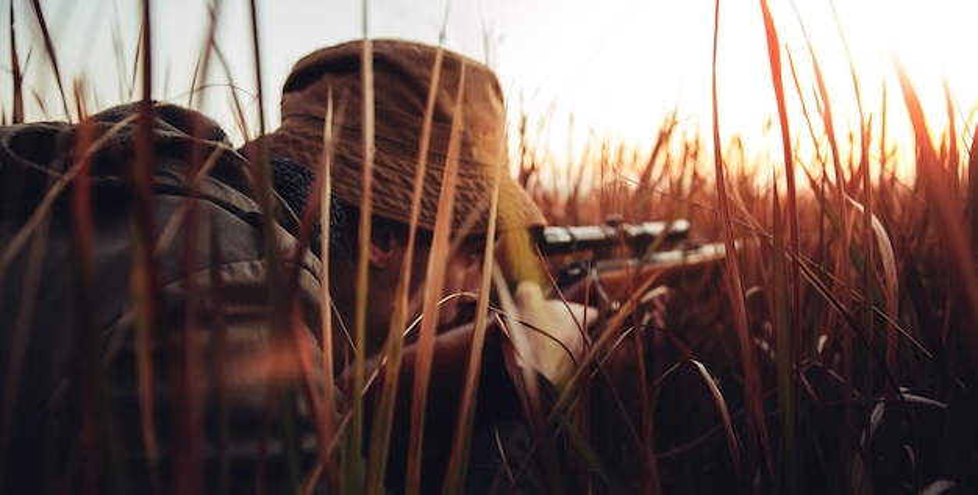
**Question:** Guess how far the brown hat seen at 403,130 is from the lens. In cm, please. Number only.
**Answer:** 108

**Question:** Say the depth of the surface at 50,281. In cm, please. Number only.
**Answer:** 65

**Question:** depth of the surface at 3,331
In cm, please. Number only.
**Answer:** 65

**Question:** Work out how far the surface at 116,255 is from the camera's viewpoint. In cm, please. Number only.
**Answer:** 66

**Question:** How distant is the surface at 116,255 from the brown hat seen at 403,130? In cm, please. Number only.
**Answer:** 46

**Question:** Where along the depth axis is the surface at 110,292, counting from the camera? In cm, please. Number only.
**Answer:** 65

